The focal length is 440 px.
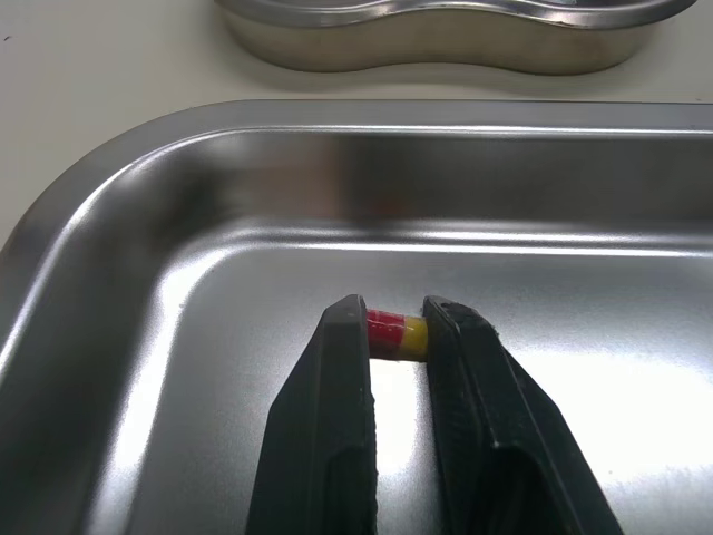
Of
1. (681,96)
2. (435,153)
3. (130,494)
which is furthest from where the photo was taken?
(681,96)

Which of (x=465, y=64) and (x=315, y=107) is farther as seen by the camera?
(x=465, y=64)

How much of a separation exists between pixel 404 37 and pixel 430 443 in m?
0.124

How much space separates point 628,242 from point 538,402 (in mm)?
70

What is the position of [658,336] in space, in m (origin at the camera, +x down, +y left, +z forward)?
(0.016, -0.070, 0.101)

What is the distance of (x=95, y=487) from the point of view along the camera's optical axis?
8.6 centimetres

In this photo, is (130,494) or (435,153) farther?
(435,153)

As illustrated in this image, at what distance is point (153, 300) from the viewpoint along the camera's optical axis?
106mm

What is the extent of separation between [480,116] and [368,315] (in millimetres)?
56

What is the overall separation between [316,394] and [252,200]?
0.066 m

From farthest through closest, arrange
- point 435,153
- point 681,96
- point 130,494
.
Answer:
point 681,96 → point 435,153 → point 130,494

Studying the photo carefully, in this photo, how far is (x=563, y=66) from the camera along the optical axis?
0.145 metres

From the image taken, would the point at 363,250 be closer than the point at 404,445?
No

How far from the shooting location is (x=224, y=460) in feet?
0.293

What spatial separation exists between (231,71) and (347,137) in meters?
0.075

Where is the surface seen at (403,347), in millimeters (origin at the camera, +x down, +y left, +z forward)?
(17, -10, 94)

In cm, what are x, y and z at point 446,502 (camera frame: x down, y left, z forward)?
(4.5, -1.7, 8.4)

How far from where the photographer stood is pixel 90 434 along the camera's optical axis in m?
0.089

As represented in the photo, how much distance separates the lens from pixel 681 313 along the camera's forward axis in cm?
10.4

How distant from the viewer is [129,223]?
10.4cm

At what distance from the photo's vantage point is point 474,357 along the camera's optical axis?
7.1cm

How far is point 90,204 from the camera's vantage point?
97mm
